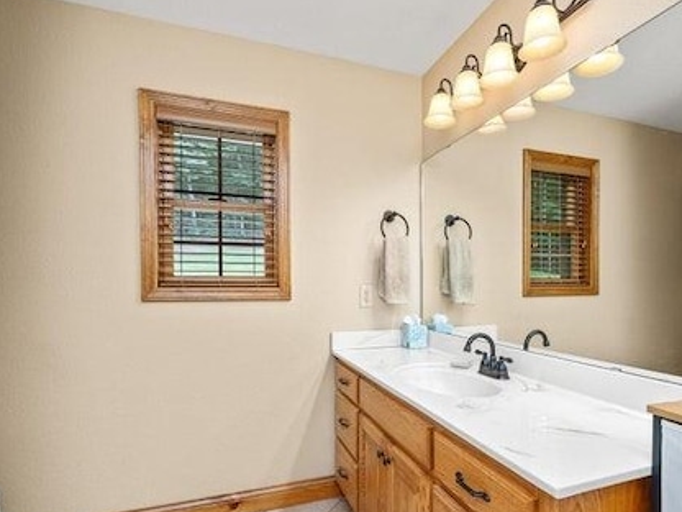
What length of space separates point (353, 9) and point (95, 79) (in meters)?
1.20

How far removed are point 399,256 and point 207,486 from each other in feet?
4.95

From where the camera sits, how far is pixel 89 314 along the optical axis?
1.92m

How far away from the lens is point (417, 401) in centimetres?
120

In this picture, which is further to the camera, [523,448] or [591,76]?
[591,76]

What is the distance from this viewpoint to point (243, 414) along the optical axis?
2.08 meters

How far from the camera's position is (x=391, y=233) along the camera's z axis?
2327mm

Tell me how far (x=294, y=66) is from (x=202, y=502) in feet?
7.41

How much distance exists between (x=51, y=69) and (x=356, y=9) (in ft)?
4.45

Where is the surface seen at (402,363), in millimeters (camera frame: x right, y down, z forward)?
(294, 498, 1827)

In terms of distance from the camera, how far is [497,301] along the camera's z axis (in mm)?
1798

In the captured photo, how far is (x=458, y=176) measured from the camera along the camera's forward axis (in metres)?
2.12

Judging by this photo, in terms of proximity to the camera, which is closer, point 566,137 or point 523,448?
point 523,448

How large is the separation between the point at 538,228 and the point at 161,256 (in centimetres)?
171

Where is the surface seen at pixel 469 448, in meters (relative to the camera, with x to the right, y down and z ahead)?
(0.32, 0.48, 0.95)

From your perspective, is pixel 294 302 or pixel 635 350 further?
pixel 294 302

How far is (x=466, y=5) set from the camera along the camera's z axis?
185 cm

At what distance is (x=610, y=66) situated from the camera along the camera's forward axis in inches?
48.6

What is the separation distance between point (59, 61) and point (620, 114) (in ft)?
7.37

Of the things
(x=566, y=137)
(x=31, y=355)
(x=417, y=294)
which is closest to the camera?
(x=566, y=137)

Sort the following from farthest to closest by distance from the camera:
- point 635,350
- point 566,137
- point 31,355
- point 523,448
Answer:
point 31,355 > point 566,137 > point 635,350 > point 523,448

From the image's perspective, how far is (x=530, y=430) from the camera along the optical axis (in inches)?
37.3

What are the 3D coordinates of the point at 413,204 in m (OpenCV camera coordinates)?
(0.45, -0.30, 2.41)
